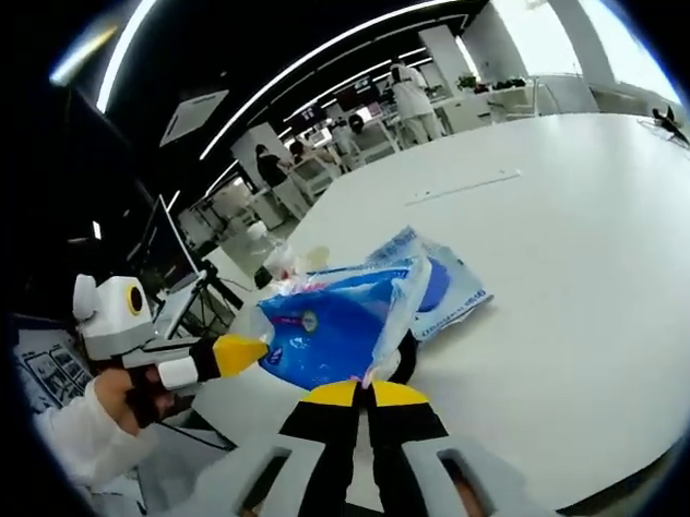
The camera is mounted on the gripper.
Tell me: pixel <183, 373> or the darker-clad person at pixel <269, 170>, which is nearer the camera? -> pixel <183, 373>
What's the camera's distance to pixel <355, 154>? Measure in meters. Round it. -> about 2.62 meters
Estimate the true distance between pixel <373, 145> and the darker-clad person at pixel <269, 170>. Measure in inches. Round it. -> about 64 inches
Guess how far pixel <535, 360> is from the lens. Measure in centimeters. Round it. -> about 15 centimeters
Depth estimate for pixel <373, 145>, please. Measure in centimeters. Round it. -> about 247 centimeters
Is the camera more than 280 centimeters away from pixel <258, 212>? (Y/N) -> Y
